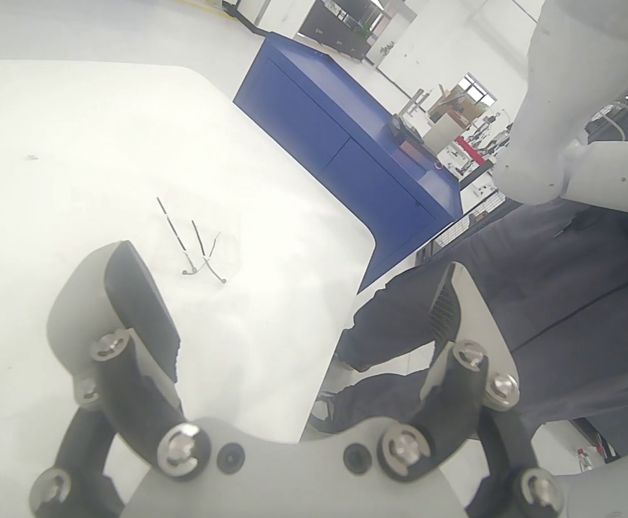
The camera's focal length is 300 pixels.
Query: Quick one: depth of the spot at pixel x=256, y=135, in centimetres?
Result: Around 65.2 centimetres
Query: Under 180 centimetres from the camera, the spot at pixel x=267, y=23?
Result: Nope
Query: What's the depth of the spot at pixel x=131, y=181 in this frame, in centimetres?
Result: Around 36.4 centimetres
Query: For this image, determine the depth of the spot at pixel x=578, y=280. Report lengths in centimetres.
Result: Around 53.7 centimetres
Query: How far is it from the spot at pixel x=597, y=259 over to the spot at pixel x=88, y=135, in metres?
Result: Around 0.827 metres
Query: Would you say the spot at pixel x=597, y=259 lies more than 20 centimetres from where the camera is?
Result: Yep
